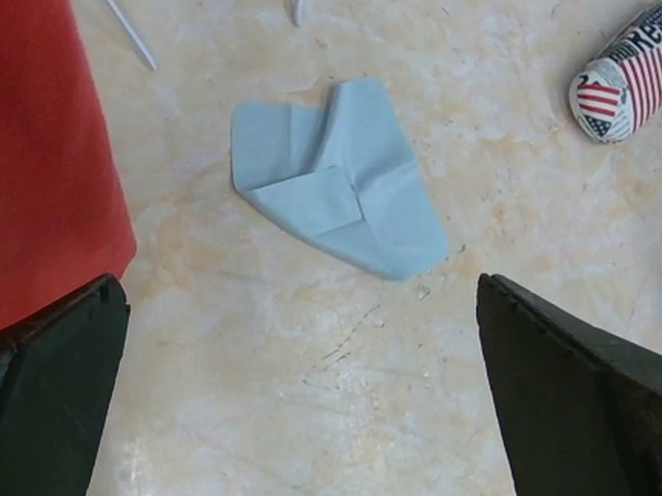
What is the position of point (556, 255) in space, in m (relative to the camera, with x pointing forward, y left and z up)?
(0.440, -0.161, -0.005)

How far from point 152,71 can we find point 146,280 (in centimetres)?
12.5

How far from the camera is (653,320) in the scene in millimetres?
464

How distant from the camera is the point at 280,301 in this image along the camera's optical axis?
0.360 metres

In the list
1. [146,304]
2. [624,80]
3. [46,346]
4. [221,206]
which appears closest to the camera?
[46,346]

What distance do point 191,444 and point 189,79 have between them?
21.2 cm

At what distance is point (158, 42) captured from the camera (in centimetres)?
35.3

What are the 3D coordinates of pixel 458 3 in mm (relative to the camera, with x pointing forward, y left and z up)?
(440, -94, 181)

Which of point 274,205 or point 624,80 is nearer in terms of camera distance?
point 274,205

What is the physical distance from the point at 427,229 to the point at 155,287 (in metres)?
0.180

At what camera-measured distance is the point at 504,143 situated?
0.436m

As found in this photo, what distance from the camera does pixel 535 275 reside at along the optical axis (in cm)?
43.0

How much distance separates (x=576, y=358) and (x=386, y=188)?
301mm

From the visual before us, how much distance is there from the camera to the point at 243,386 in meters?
0.345

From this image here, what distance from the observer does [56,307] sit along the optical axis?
11.7 centimetres

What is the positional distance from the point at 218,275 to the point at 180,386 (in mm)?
65

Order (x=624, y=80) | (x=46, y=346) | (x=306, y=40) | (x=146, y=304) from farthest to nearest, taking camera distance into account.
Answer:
(x=624, y=80) → (x=306, y=40) → (x=146, y=304) → (x=46, y=346)

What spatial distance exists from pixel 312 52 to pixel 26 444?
0.337 m

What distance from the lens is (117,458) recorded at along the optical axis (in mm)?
316

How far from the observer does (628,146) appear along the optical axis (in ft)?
1.575

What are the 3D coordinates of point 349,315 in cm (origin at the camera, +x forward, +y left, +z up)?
(37.5, -1.1, -4.1)

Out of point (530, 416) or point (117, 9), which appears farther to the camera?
point (117, 9)
